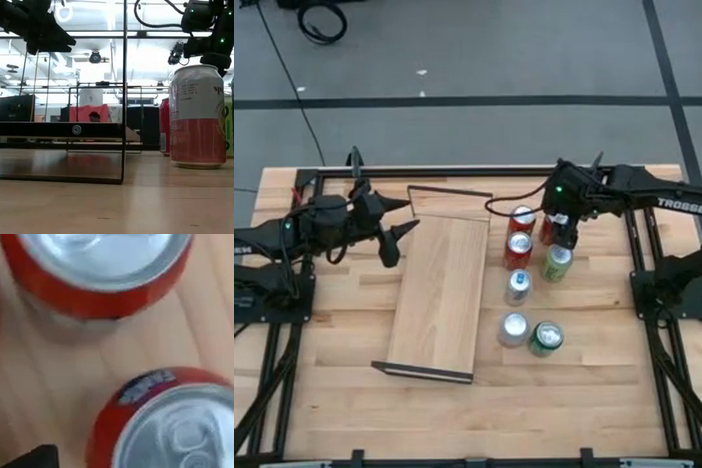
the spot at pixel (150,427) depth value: 124 millimeters
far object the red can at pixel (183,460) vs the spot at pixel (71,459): the spot at pixel (71,459)
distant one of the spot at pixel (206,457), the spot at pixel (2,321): the spot at pixel (2,321)
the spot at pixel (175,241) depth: 134 millimeters
